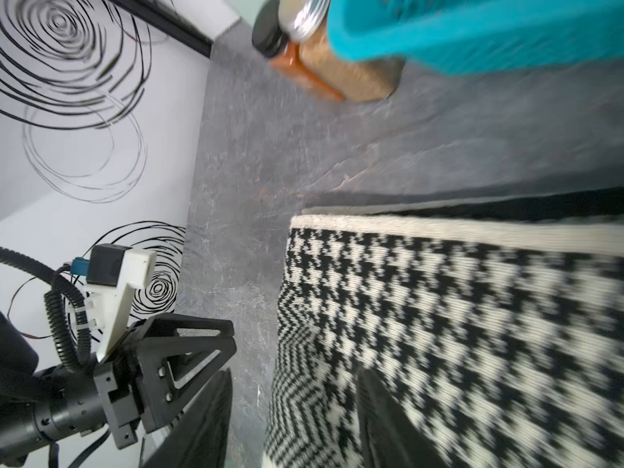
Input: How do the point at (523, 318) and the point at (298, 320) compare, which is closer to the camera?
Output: The point at (523, 318).
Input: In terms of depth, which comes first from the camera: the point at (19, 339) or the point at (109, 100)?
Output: The point at (19, 339).
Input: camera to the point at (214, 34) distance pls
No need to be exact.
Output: 568 millimeters.
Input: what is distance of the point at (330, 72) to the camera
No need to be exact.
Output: 229 millimeters.
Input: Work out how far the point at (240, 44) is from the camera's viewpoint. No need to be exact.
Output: 467 millimeters.
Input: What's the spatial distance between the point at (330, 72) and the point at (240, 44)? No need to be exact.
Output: 338 millimeters.
